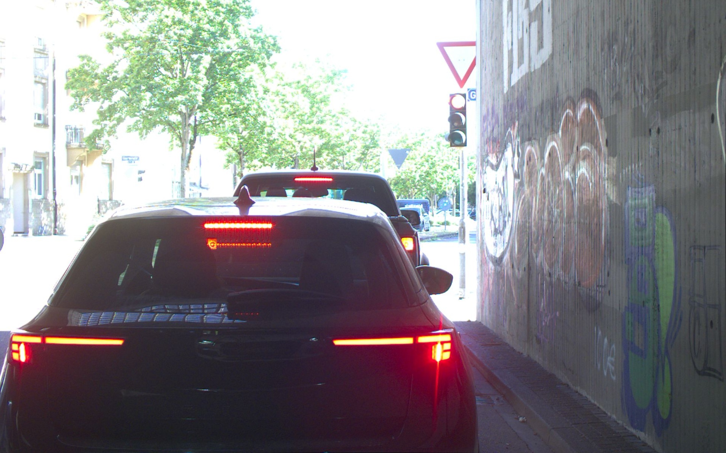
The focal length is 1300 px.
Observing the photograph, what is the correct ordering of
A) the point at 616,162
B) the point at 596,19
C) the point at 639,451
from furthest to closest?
1. the point at 596,19
2. the point at 616,162
3. the point at 639,451

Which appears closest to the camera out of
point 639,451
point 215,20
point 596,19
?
point 639,451

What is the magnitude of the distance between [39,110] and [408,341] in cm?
5581

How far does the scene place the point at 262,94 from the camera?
55925mm

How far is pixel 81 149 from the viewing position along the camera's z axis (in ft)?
203

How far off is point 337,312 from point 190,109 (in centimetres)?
5656

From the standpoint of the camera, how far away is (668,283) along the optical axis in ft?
23.9

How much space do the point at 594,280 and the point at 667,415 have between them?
7.49 ft

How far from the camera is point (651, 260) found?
778cm

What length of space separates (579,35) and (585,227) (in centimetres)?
148

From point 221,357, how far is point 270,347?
20 cm

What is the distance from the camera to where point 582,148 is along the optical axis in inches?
390

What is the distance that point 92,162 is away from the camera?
6380 centimetres

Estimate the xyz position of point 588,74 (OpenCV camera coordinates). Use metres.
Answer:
(1.70, -1.09, 9.66)

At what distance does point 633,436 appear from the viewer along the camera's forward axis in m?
7.93

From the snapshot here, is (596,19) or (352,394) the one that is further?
(596,19)

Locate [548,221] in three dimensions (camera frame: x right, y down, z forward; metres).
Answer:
(1.66, 0.00, 11.40)

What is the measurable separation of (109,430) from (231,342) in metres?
0.49

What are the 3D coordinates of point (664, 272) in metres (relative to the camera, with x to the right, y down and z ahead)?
(1.73, 0.29, 7.35)

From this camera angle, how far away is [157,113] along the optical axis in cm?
5927

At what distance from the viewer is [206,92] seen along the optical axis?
53.6 meters

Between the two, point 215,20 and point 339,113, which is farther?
point 339,113

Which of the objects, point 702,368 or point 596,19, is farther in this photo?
point 596,19
